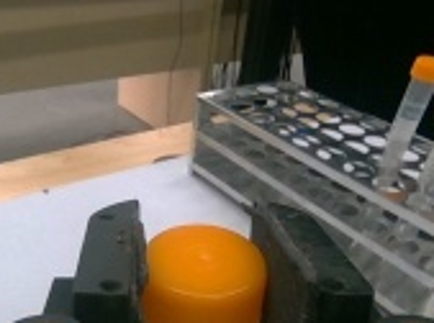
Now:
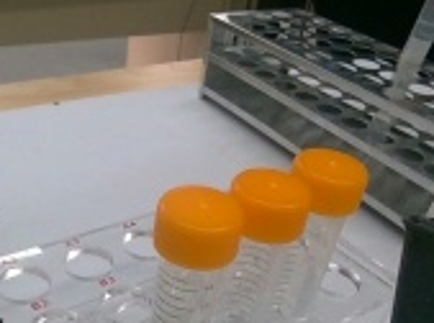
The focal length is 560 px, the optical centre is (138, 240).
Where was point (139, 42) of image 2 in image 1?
[129, 82]
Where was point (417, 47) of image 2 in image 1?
[404, 127]
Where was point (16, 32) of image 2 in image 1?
[7, 80]
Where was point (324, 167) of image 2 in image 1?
out of view
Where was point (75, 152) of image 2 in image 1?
[66, 248]
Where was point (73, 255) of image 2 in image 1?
out of view
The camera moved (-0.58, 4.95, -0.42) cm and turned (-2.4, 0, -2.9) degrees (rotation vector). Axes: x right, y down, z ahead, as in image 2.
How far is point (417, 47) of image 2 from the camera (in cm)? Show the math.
In image 1: (404, 127)
Lens distortion: small
Without the rotation = (404, 127) rotated by (2.4, 0, 2.9) degrees = (412, 116)
Shift in y = 116 − 47 = 69 px
Pixels from centre = 116 − 240 = -124 px
Depth = (focal length × move down − pixels from centre × move ahead) ÷ shift = (560 × 4.95 − (-124) × (-0.42)) ÷ 69 = (2772 − 52.08) ÷ 69 = 2719.92 ÷ 69 = 39.4 cm
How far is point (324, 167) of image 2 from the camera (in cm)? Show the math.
In image 1: out of view, so can't triangulate
Estimated depth ≈ 15.3 cm
